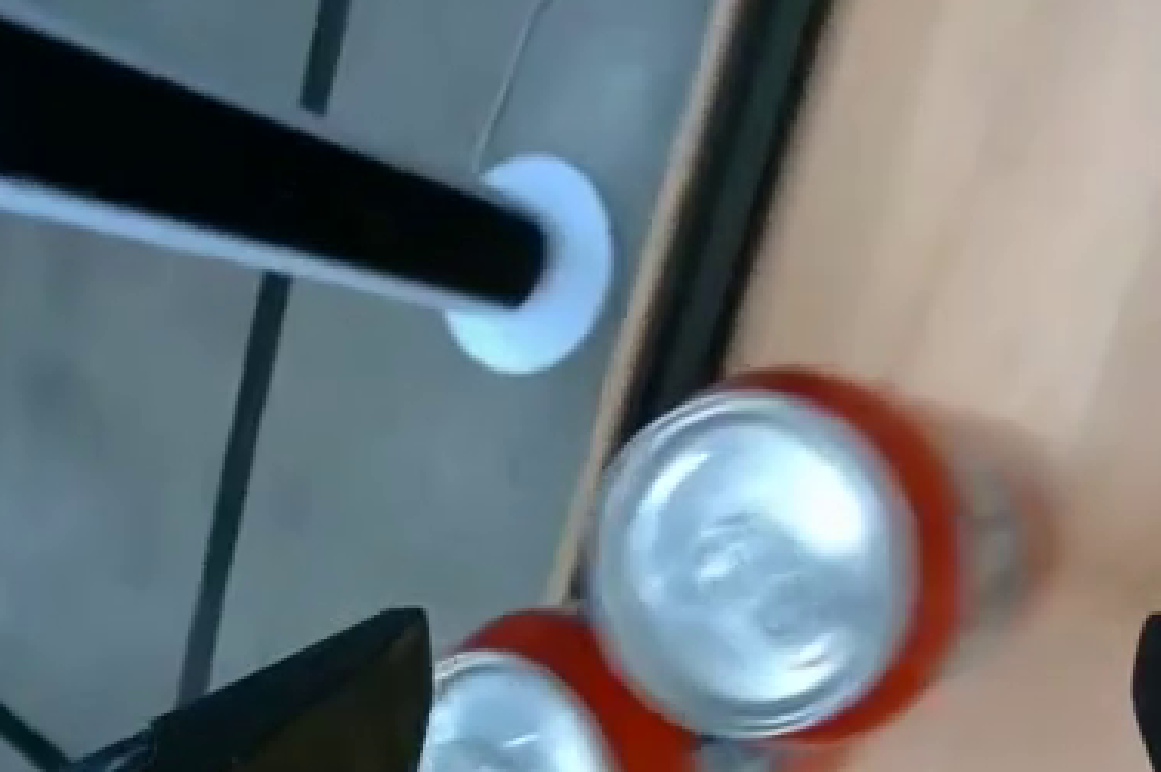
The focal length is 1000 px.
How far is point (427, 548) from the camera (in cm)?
148.3
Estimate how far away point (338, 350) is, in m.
1.573
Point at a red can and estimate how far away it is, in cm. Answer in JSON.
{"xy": [819, 538], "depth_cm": 15.2}
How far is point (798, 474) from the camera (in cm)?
15.4
